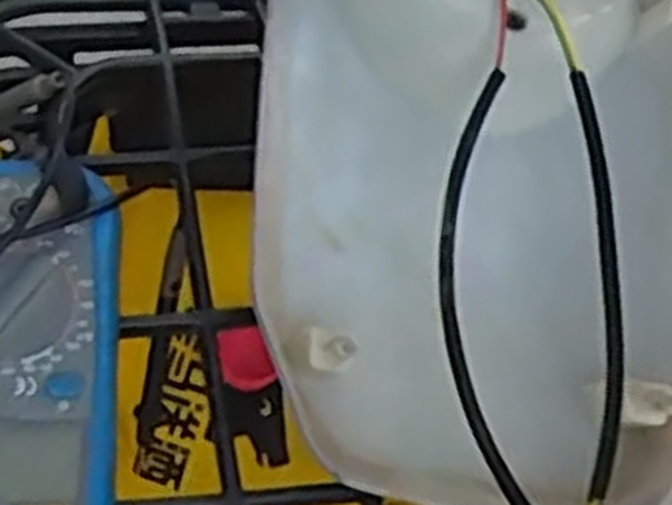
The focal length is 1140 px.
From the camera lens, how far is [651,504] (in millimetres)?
394

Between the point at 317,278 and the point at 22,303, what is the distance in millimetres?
106

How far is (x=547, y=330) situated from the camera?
17.37 inches

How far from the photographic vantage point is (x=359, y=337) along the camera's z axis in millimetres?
417

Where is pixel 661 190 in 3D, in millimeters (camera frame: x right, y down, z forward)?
(121, -24, 447)

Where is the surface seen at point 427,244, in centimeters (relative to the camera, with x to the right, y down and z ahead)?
(3.3, -0.3, 43.4)

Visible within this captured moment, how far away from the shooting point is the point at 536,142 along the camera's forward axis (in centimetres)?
45.8

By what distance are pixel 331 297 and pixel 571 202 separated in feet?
0.354

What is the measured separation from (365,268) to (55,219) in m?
0.116

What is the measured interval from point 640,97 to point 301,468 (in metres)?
0.234

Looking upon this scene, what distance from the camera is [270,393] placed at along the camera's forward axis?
22.63 inches

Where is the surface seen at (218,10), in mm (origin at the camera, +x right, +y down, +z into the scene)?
(-52, -108, 499)

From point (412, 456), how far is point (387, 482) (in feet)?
0.070

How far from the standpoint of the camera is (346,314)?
416 mm

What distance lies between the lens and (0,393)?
1.174 feet

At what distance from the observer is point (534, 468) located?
41.6cm

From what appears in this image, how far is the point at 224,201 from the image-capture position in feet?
1.807
